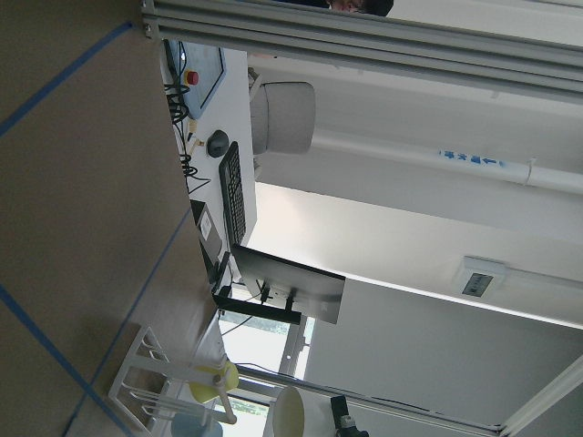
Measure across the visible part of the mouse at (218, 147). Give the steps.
True span ≈ 6.6 cm
Edge pixels: (218, 130), (218, 157)
Span in pixels = 157 - 130 = 27 px
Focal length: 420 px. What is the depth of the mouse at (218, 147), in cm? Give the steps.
Distance = focal length × true span / span in pixels = 420 × 6.6 / 27 = 102.7 cm
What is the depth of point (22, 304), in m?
0.44
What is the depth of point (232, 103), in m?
1.17
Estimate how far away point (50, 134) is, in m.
0.46
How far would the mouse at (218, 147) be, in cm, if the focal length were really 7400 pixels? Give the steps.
Distance = focal length × true span / span in pixels = 7400 × 6.6 / 27 = 1808.9 cm
